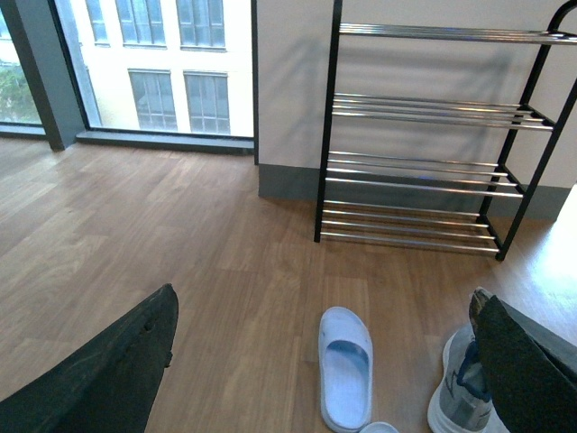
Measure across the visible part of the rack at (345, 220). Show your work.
True size ≈ 48.0 cm
Edges: (325, 112), (561, 132)
Apparent size = sqrt((561 - 325)^2 + (132 - 112)^2) = 237 px
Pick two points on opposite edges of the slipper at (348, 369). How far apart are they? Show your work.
True size ≈ 8.8 cm
Edges: (320, 369), (371, 369)
Apparent size = 371 - 320 = 51 px
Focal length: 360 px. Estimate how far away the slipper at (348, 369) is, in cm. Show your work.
Distance = focal length * true size / apparent size = 360 * 8.8 / 51 = 62.1 cm
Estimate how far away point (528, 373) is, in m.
0.077
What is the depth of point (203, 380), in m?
0.630
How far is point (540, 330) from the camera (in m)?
0.080
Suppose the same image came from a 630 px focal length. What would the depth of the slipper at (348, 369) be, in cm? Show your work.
Distance = focal length * true size / apparent size = 630 * 8.8 / 51 = 108.7 cm
